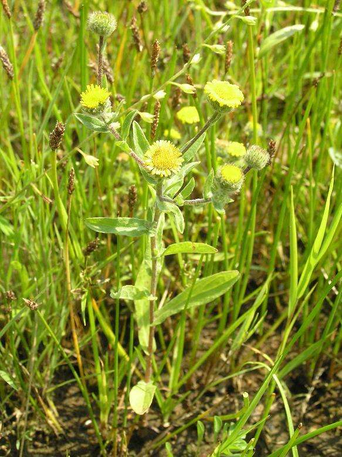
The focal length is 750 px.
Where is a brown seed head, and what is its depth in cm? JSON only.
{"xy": [155, 119], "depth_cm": 29.6}
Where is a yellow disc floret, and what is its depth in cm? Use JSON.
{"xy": [223, 95], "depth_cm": 27.5}
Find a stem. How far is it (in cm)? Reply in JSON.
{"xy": [152, 291], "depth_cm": 31.1}
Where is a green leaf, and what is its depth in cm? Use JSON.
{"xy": [292, 259], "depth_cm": 30.1}
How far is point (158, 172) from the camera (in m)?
0.271
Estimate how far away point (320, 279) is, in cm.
34.6
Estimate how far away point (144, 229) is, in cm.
29.1
